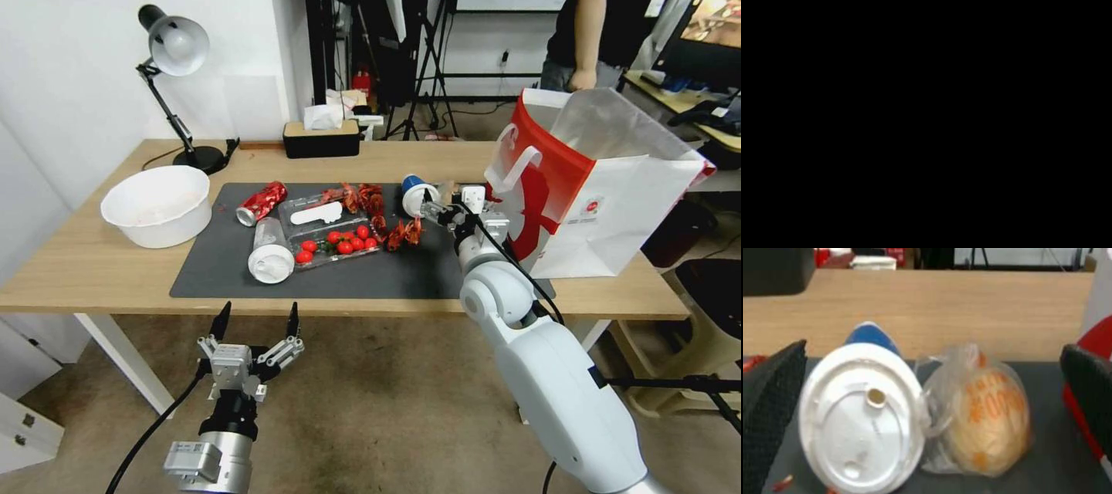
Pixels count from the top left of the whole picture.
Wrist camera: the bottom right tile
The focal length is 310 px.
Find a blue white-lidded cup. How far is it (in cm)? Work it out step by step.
Pixel: (861, 429)
Opposite edges: (798, 420), (926, 420)
Span in pixels = 926 - 798 = 128 px
Real span ≈ 8.7 cm
Distance from the camera = focal length · real span / span in pixels = 310 · 8.7 / 128 = 21.1 cm
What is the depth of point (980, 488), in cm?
23.9
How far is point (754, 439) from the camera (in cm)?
8.2
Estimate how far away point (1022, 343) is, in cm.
39.4
